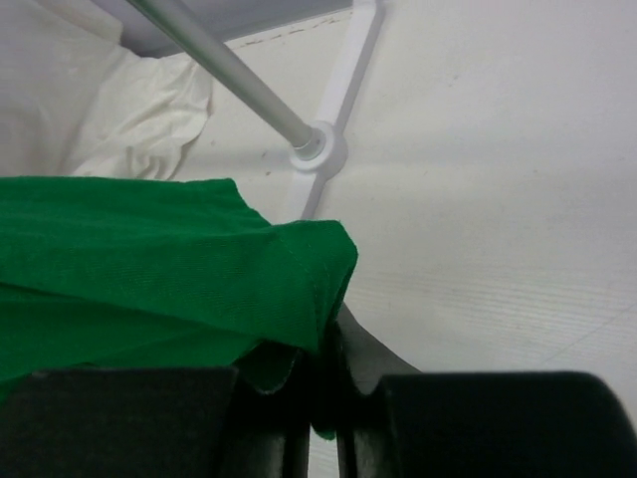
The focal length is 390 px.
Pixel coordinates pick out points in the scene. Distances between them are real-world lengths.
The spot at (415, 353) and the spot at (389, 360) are 0.259 m apart.
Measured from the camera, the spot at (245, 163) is 0.471 m away.
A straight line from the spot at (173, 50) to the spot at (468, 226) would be 0.553 m long.
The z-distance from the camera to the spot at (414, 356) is 0.329 m.
